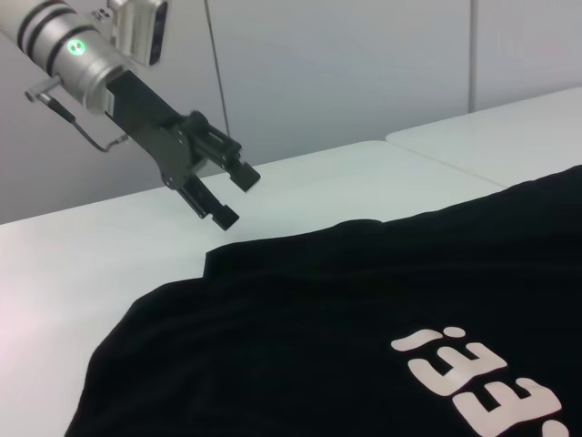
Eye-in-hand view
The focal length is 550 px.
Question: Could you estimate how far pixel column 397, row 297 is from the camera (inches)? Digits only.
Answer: 16.0

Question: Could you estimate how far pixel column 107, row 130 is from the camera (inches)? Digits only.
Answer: 28.4

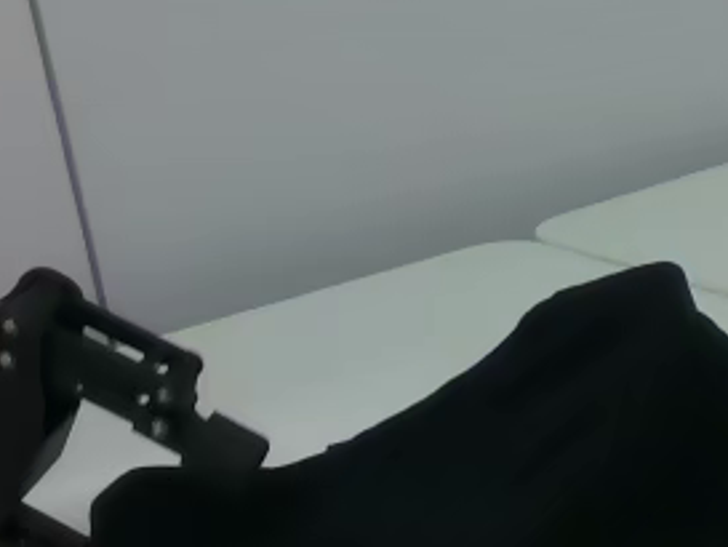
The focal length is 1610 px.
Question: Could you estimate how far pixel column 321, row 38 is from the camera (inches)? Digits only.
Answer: 31.1

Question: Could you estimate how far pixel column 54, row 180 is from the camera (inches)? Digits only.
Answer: 29.9

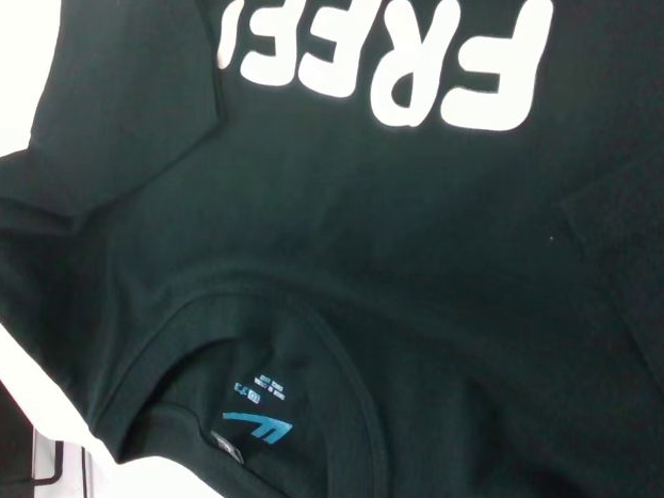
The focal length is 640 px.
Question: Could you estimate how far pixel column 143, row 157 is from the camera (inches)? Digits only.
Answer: 14.1

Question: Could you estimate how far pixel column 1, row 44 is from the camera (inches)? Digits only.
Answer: 19.0

